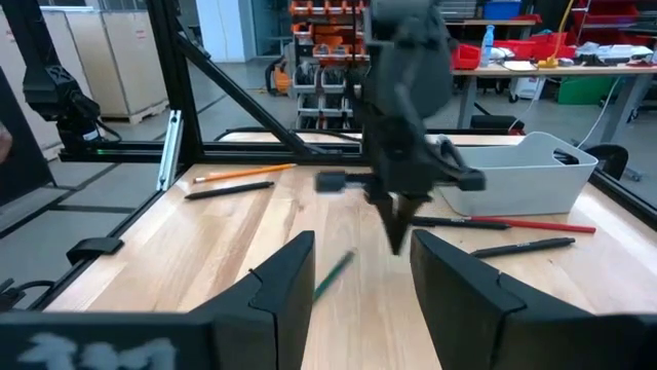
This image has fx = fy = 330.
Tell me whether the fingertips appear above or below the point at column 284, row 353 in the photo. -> Above.
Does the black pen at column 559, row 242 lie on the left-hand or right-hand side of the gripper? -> Right.
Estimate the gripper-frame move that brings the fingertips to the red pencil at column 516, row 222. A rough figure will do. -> 0.25m right, 0.15m down, 0.31m forward.
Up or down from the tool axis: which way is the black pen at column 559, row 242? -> Down.
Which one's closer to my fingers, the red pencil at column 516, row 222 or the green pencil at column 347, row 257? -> The green pencil.
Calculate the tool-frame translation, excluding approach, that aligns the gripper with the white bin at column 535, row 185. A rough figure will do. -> 0.27m right, 0.10m down.
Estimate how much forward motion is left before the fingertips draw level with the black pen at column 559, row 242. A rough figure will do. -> 0.27m.
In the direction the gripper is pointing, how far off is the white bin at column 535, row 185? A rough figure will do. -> 0.33m.
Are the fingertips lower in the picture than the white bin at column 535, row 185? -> Yes.
